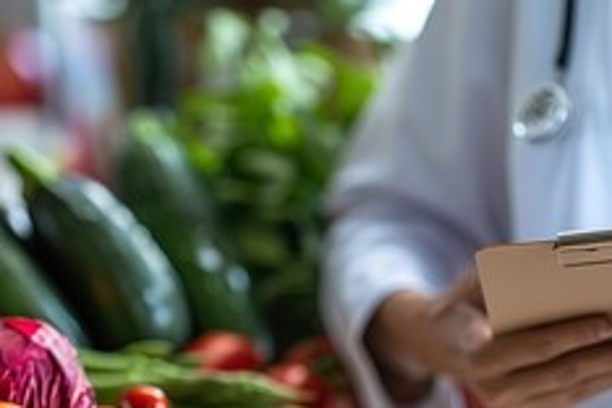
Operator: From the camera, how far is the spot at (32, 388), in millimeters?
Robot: 1700
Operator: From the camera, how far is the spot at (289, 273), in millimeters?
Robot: 2402
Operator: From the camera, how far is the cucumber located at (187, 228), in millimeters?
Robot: 2324
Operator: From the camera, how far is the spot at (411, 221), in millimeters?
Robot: 2064
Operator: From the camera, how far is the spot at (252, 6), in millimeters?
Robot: 2767
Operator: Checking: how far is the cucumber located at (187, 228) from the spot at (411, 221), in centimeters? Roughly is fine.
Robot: 30
